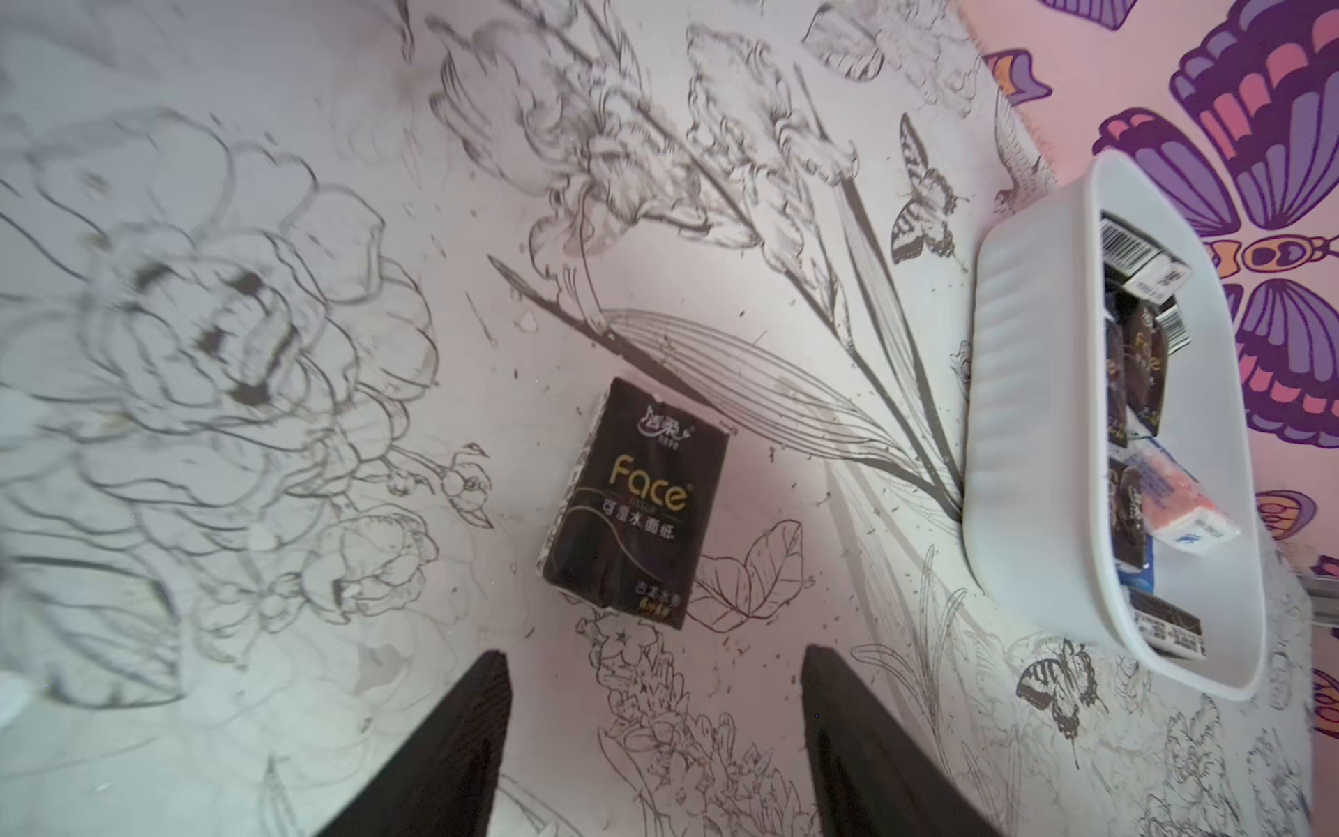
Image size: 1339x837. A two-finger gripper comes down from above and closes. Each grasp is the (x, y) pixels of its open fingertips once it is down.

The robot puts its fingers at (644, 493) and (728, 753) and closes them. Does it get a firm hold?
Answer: No

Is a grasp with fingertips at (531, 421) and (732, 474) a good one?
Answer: Yes

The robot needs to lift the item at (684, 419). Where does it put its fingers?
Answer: [[573, 375], [669, 634]]

